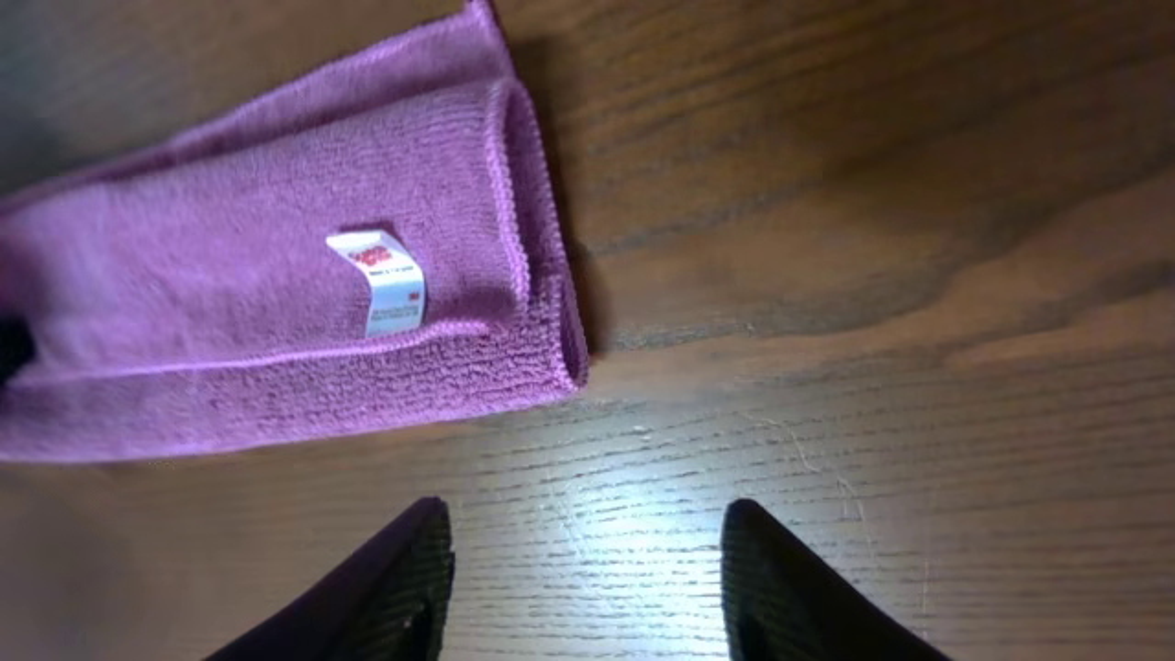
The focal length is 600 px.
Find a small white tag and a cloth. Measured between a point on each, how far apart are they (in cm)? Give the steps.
Small white tag: at (373, 250), depth ~ 17.9 cm
Cloth: at (180, 291), depth ~ 21.2 cm
Offset in the image plane ~ 8.2 cm
Depth offset = 21.2 - 17.9 = 3.3 cm
Straight-line distance = sqrt(offset in the image plane**2 + depth offset**2) = sqrt(8.2**2 + 3.3**2) = 8.8 cm
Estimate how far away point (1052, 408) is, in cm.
14.0
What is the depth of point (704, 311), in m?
0.164
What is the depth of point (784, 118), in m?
0.148
